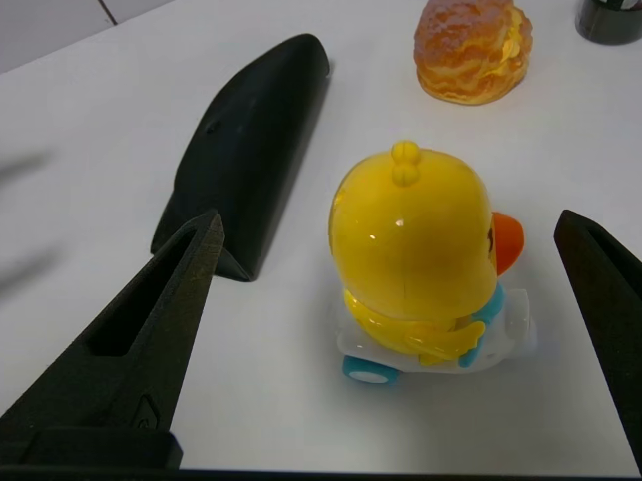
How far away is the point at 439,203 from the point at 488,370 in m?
0.129

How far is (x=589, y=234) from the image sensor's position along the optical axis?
10.7cm

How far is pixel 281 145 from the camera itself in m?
0.269

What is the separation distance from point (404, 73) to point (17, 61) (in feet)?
1.187

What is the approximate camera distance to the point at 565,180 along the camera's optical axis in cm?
25.6

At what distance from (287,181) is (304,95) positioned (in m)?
0.058

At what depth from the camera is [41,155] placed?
346 millimetres

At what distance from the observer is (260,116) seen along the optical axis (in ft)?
0.862

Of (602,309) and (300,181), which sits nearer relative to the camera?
(602,309)

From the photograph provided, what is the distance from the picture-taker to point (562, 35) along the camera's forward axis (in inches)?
12.83

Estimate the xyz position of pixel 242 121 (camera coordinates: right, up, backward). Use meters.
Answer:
(-0.045, 0.069, -0.259)

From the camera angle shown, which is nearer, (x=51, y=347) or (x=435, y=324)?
(x=435, y=324)

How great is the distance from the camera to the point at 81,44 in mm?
440

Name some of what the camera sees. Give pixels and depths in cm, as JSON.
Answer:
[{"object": "duck", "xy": [413, 241], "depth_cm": 11.9}]

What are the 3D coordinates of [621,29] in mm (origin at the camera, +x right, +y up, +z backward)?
(210, 147, -290)

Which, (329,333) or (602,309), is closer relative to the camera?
(602,309)

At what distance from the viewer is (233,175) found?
0.241 m

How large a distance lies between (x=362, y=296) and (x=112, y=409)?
8.3cm
